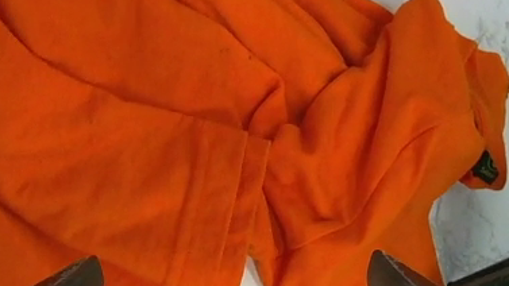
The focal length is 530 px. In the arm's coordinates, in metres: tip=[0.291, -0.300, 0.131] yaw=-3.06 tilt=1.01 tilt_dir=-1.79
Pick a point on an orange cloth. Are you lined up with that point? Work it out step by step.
Orange cloth: pixel (76, 87)
Where the gripper would land if lowered vertically: (149, 259)
Gap right in the picture ≈ -0.032 m
Gap up in the picture ≈ 0.071 m
Picture right, in the arm's axes = (cos(yaw), sin(yaw)) = (cos(-3.06), sin(-3.06)) = (-0.997, -0.082)
Picture up, in the arm's axes = (-sin(yaw), cos(yaw)) = (0.082, -0.997)
Move = gap right × picture right + gap up × picture up = -0.032 × (-0.997, -0.082) + 0.071 × (0.082, -0.997) = (0.038, -0.068) m
New position = tip + move = (0.291, -0.300) + (0.038, -0.068) = (0.329, -0.368) m
Distance to move = √(0.038² + (-0.068)²) = 0.078 m
Lined up (within 0.02 m)? 0.078 ≥ 0.02, so no
